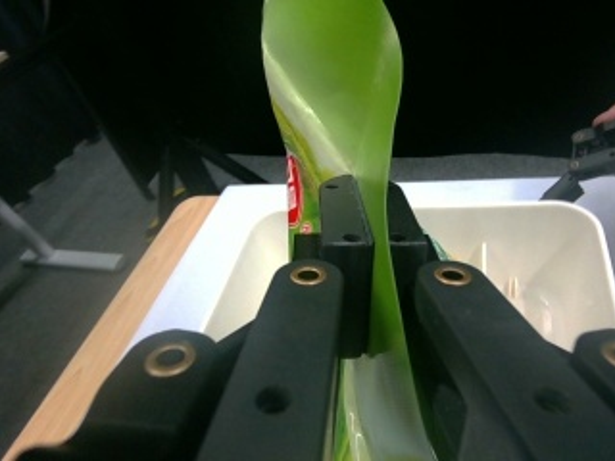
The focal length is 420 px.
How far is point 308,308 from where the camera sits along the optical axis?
6.8 centimetres

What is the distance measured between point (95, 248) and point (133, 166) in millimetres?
493

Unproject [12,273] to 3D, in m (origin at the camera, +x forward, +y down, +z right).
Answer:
(1.723, 0.173, -1.175)

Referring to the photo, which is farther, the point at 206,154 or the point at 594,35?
the point at 206,154

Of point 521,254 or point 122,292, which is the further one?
point 122,292

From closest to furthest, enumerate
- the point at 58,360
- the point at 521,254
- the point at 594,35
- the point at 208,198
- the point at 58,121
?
1. the point at 521,254
2. the point at 208,198
3. the point at 594,35
4. the point at 58,360
5. the point at 58,121

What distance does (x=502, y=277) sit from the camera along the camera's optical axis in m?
0.31

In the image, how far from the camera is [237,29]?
116.1cm

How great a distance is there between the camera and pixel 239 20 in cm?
114.2

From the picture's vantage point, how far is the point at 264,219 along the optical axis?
1.074ft

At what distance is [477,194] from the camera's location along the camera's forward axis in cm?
41.5

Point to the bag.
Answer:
(337, 106)

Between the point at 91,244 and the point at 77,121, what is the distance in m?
0.86

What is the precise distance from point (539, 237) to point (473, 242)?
0.140ft

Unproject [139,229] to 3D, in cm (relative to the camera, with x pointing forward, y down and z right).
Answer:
(167.4, -0.4, -65.7)

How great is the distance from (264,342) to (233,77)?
132.0cm

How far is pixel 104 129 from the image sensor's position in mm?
1260

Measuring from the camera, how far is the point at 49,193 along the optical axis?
6.922ft
